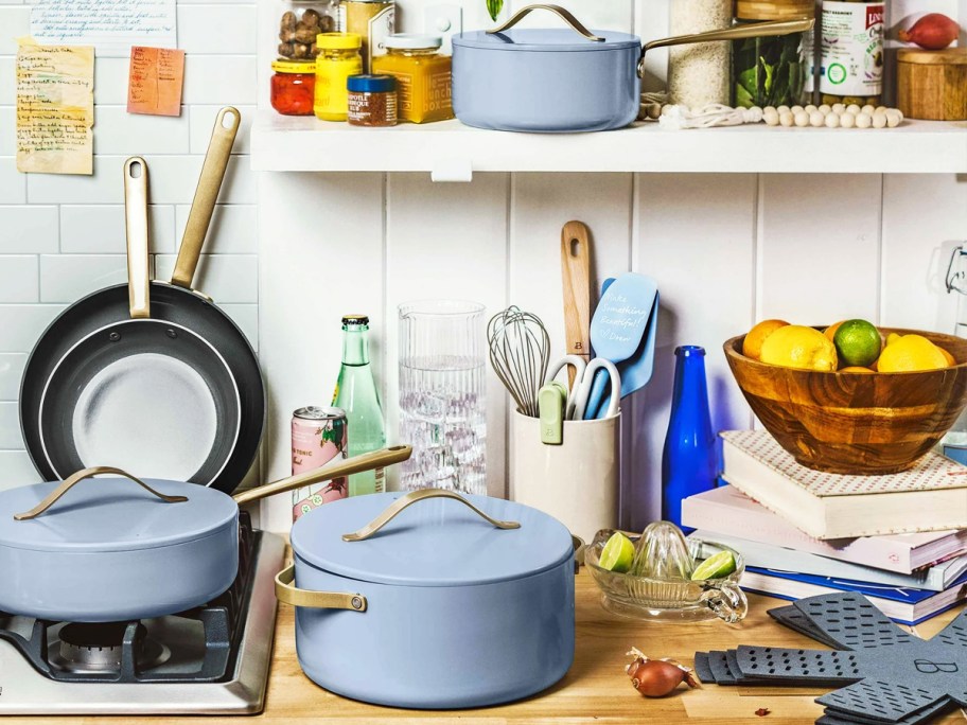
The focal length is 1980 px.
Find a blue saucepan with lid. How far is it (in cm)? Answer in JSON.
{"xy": [433, 599], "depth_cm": 180.4}
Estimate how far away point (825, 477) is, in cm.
208.6
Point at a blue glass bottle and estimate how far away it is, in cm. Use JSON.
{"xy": [687, 436], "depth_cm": 224.7}
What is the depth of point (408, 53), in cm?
206.7
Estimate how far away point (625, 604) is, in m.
2.060
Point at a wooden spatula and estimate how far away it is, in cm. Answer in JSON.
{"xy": [576, 289], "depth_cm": 224.8}
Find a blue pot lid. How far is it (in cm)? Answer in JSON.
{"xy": [432, 542], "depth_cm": 188.8}
